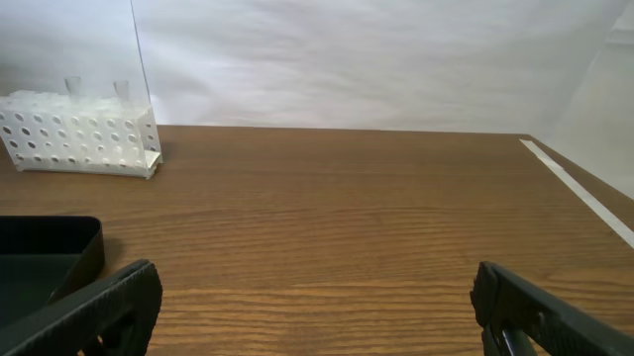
(1) Which half of a mirrored copy of this photo contains the part of the black tray seen at (52, 245), right or left?
A: right
B: left
Solution: A: right
(2) In a selfie-style mirrored version of this photo, is the white rack seen at (86, 134) on the right side?
A: no
B: yes
Solution: B: yes
